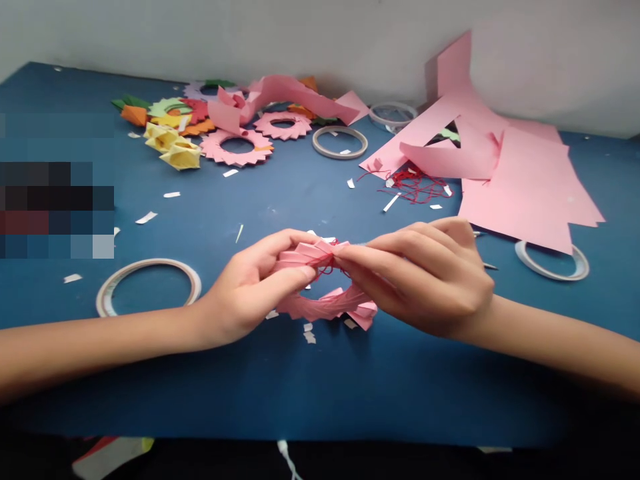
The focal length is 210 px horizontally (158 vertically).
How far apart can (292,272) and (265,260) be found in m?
0.03

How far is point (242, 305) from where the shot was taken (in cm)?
11.3

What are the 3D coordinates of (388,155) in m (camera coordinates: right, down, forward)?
(0.106, -0.176, 0.338)

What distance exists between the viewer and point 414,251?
0.12 meters

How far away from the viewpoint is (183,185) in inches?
10.24

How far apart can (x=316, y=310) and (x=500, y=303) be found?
0.441 feet

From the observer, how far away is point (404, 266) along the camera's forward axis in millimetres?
114

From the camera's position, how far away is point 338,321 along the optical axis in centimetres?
22.2

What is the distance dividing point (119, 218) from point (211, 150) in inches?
6.52

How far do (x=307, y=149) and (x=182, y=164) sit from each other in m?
0.18

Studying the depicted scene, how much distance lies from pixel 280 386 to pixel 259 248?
6.95 inches

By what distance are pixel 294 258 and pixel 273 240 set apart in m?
0.02

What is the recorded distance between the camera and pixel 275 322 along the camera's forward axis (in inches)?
8.17

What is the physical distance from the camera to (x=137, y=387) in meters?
0.17

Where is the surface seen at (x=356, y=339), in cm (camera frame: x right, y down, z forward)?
(3.6, 13.6, 21.8)

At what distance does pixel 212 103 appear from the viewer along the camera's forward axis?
272 mm

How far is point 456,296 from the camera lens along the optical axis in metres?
0.11

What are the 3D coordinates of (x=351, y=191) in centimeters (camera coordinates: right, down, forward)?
(4.3, -9.2, 30.1)
